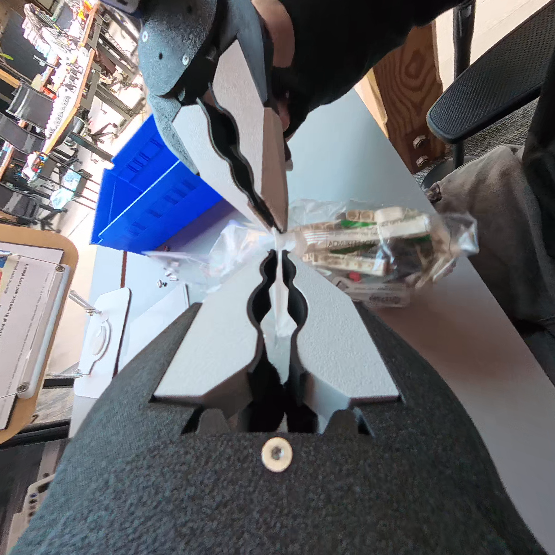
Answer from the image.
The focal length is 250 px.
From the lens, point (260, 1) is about 180 mm away.
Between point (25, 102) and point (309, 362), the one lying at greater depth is point (25, 102).
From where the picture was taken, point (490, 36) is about 1010 mm away.
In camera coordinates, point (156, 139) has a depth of 528 mm.
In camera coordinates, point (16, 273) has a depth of 424 mm.
